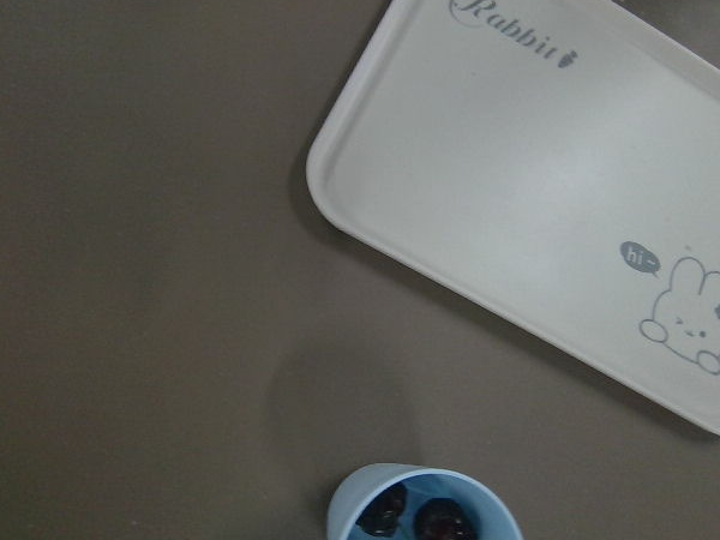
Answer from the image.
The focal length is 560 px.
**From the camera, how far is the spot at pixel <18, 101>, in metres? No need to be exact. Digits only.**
0.28

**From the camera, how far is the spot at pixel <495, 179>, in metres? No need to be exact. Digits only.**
0.33

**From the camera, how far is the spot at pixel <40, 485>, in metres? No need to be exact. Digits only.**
0.26

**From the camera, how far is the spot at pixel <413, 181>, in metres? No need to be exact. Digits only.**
0.32

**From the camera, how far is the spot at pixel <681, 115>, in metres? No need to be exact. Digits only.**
0.37

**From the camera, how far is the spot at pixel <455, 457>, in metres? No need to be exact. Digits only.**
0.30

